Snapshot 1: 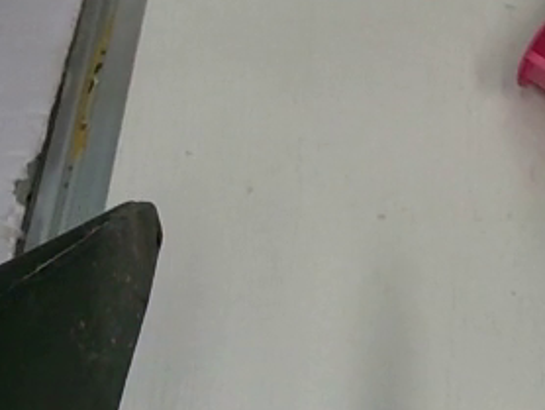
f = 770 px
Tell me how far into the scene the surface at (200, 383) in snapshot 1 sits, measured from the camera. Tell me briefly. 352 millimetres from the camera.
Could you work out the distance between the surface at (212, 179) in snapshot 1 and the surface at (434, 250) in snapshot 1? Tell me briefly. ~114 millimetres
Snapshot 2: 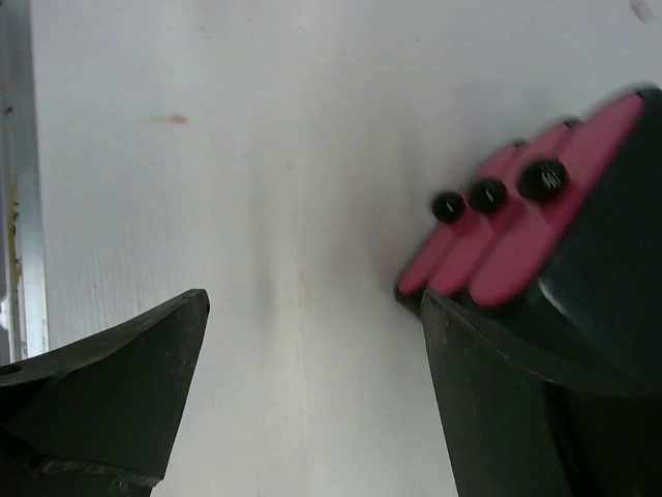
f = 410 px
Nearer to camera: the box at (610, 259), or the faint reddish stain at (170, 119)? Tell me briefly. Going with the box.
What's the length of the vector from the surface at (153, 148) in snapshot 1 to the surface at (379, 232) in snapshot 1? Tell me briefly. Looks like 122 millimetres.
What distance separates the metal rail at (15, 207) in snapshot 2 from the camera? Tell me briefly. Close to 321 millimetres.
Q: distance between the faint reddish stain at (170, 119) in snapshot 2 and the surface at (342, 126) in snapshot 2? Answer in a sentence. It's about 155 millimetres.
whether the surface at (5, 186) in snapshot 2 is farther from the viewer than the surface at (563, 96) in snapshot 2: No.
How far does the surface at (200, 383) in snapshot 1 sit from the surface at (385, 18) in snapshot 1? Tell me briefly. ~211 millimetres
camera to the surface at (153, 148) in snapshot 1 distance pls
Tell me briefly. 399 millimetres from the camera.
